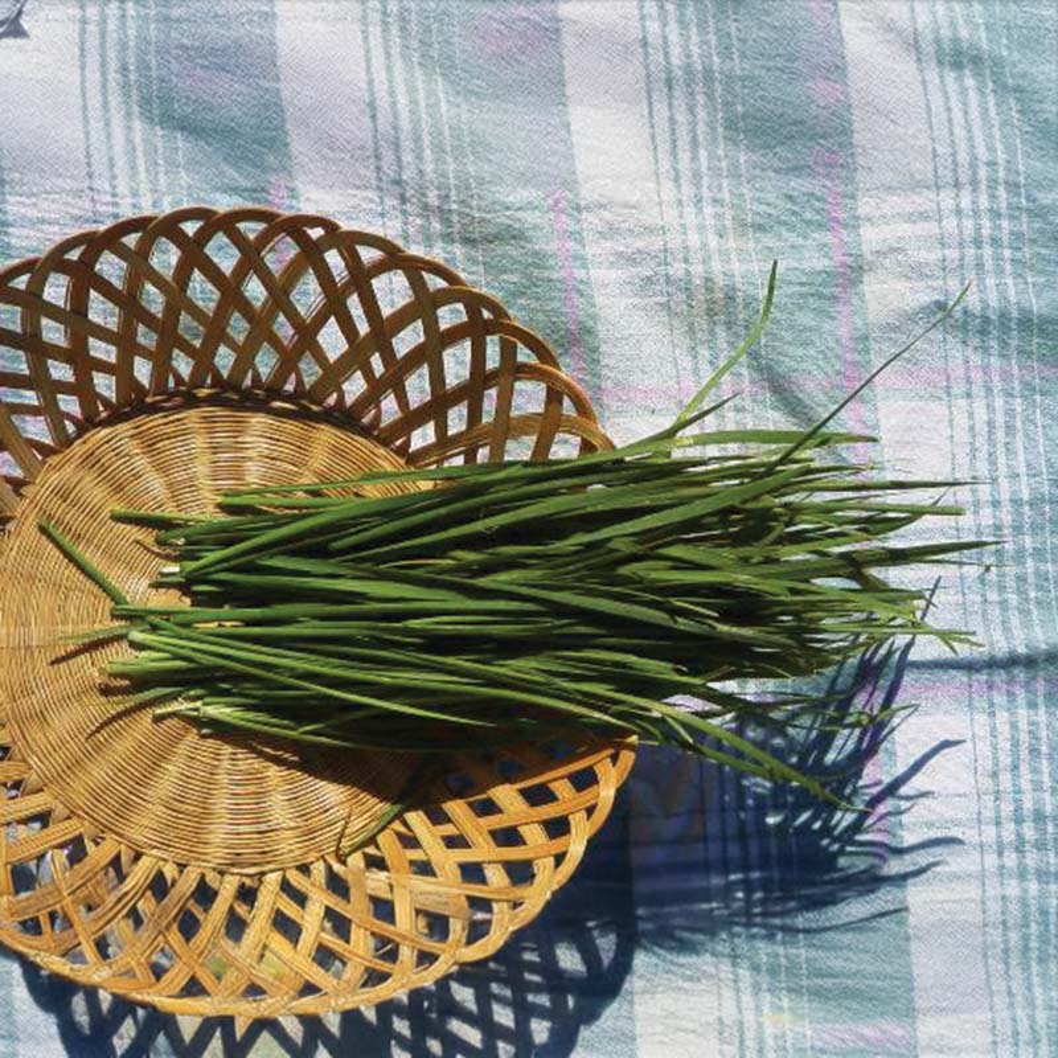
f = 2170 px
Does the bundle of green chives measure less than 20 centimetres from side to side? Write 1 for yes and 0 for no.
1
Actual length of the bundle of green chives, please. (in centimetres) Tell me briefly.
I'd say 27 centimetres.
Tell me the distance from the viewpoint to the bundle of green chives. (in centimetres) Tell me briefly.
Close to 65 centimetres.
